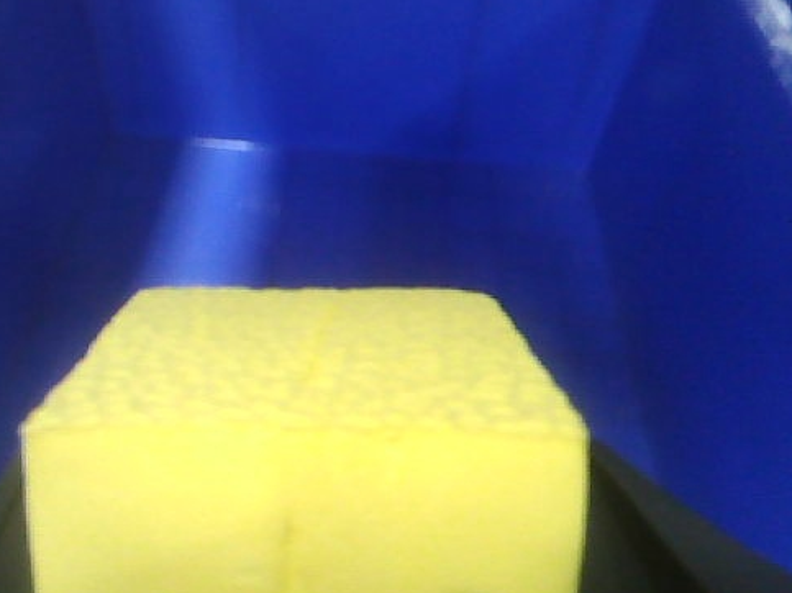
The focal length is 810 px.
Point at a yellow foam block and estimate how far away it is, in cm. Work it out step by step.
Pixel: (302, 484)
Edge pixels: (23, 491), (587, 491)
Span in the image = 587 - 23 = 564 px
Physical span ≈ 5.6 cm
Distance from the camera = focal length × physical span / span in the image = 810 × 5.6 / 564 = 8.0 cm
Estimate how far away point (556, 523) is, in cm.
8.2
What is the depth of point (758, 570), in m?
0.078
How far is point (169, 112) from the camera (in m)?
0.525
